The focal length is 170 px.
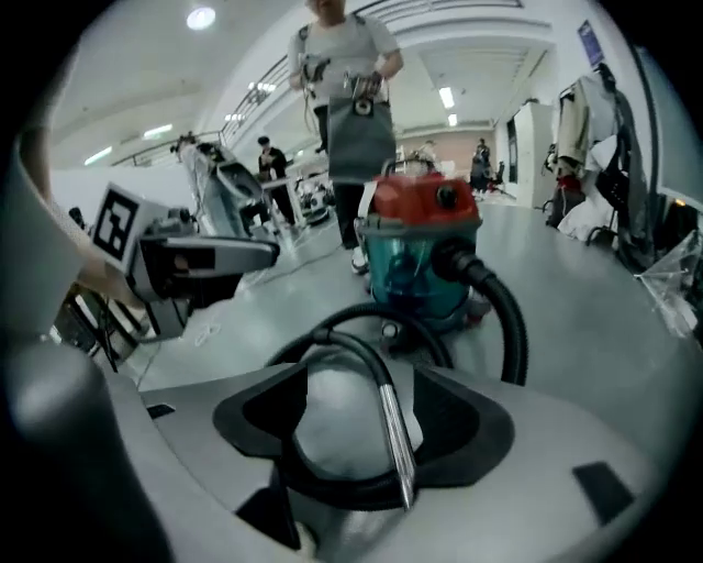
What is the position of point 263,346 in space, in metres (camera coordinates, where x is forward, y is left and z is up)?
(0.560, 0.355, -0.238)

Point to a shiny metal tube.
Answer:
(394, 434)

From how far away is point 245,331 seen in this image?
65.1cm

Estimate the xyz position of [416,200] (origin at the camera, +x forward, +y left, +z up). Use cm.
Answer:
(27.3, -11.0, 15.2)

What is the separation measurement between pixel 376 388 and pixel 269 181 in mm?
2480

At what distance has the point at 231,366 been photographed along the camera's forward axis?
19.41 inches

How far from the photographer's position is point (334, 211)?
2688 millimetres

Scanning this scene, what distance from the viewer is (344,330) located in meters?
0.564

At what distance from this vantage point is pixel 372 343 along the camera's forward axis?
1.614ft

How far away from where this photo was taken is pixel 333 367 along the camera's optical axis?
0.449m

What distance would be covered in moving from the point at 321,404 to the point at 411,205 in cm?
49.3

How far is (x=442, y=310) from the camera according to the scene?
1.297ft

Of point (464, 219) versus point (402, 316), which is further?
point (402, 316)

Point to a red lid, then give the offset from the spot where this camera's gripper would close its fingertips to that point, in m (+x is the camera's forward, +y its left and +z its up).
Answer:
[413,200], offset (0.168, -0.111, 0.205)

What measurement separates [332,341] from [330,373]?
118mm

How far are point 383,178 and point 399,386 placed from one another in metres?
0.498

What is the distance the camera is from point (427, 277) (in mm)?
347

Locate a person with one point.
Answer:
[338,50]

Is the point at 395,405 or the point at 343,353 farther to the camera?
the point at 343,353

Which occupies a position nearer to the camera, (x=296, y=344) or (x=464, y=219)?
(x=464, y=219)
